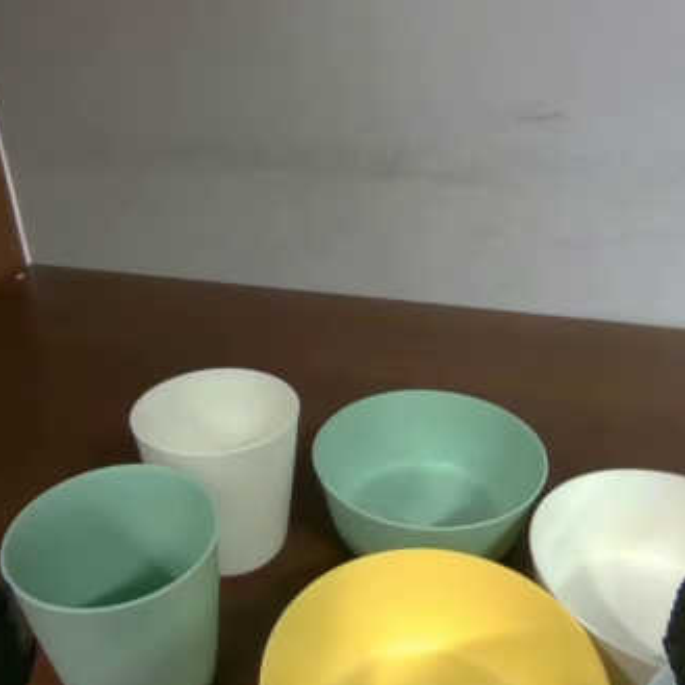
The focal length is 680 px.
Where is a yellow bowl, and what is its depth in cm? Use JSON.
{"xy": [429, 656], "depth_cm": 28.7}
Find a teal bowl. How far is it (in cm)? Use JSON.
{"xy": [429, 459], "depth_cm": 40.9}
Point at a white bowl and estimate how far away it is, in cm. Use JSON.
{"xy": [633, 529], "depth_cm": 34.1}
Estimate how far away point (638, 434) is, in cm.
44.5
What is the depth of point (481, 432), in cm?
39.4
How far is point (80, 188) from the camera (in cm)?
68.1
